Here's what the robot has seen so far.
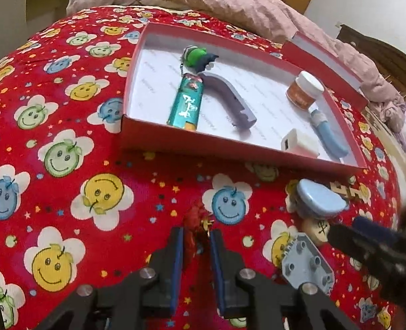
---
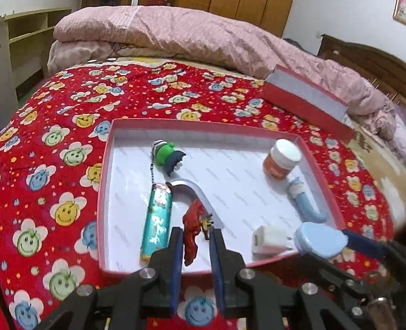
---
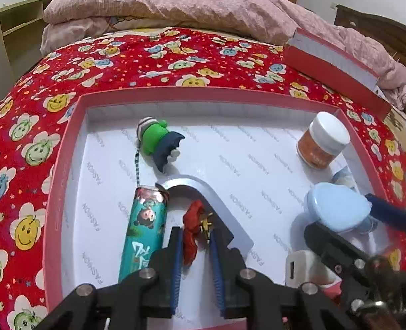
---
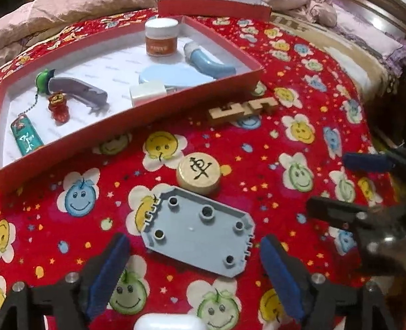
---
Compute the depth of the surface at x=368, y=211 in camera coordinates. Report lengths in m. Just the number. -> 0.095
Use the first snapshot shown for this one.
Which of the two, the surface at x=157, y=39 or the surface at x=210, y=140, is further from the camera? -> surface at x=157, y=39
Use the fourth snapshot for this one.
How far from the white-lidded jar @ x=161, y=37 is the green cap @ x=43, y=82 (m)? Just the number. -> 0.149
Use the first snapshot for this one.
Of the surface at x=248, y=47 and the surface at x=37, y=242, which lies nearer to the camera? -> surface at x=37, y=242
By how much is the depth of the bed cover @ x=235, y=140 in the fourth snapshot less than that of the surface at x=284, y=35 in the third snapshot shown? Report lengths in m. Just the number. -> 0.389
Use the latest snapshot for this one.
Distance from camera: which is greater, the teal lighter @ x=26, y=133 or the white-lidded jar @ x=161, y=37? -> white-lidded jar
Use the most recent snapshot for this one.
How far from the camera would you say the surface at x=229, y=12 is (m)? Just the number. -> 0.391
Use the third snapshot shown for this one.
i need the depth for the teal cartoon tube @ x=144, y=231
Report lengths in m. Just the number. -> 0.114
